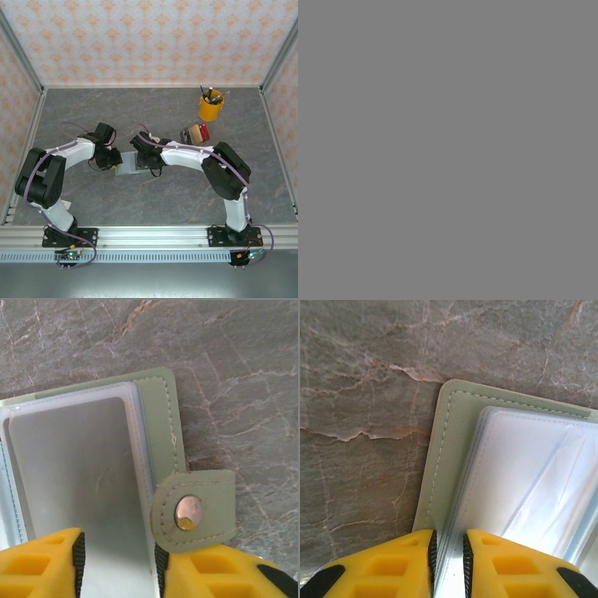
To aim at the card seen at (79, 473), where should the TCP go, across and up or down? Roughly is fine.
2 cm left / 2 cm up
